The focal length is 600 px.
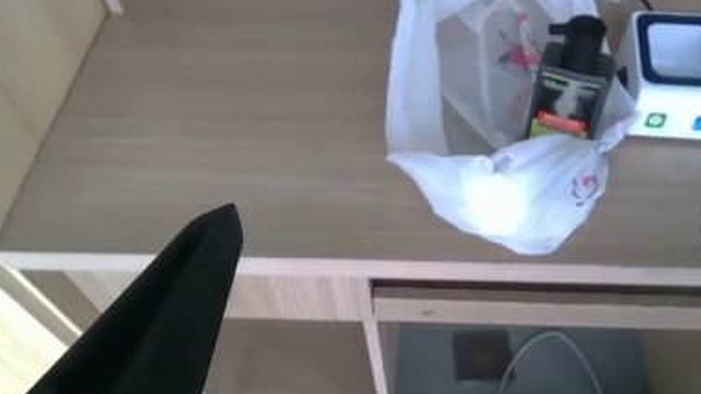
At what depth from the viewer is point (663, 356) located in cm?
100.1

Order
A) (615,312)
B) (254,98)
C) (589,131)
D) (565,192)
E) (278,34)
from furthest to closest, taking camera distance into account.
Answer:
1. (278,34)
2. (254,98)
3. (615,312)
4. (589,131)
5. (565,192)

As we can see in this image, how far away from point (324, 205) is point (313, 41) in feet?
0.73

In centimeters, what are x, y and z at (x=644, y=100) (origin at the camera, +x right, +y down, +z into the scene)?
(26.3, -8.7, 52.0)

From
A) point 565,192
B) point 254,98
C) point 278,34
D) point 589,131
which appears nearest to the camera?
point 565,192

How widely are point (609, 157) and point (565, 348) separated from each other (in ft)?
2.28

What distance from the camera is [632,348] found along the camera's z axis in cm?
110.8

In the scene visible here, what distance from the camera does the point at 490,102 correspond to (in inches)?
23.08

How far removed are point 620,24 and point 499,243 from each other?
0.33 m

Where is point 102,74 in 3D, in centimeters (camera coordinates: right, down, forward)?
(-25.3, -12.5, 66.0)

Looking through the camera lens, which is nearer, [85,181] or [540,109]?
[540,109]

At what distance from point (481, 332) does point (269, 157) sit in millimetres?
751

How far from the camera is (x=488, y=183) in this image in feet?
1.36

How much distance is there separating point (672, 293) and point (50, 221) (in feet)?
1.84

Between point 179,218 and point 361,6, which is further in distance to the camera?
point 361,6

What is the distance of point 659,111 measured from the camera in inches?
20.59

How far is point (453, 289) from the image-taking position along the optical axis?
57.3cm

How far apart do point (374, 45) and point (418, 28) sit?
0.12 meters

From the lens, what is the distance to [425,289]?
0.58 metres

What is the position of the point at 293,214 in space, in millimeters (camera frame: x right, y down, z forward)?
(-47, 16, 528)

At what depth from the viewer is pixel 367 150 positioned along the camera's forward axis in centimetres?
56.7

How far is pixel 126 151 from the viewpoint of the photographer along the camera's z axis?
59.0cm

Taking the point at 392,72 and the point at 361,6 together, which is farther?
the point at 361,6
